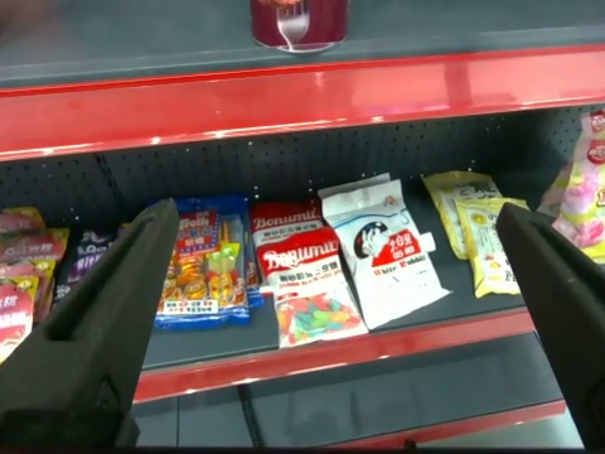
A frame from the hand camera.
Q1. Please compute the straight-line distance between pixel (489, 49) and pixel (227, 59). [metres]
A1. 0.169

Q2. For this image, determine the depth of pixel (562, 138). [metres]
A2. 0.776

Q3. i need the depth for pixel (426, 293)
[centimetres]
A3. 61.1

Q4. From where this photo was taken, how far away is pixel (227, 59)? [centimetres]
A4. 25.3

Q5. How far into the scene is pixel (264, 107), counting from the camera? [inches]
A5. 10.2

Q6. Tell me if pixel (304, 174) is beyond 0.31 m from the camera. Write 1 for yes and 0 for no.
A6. 1

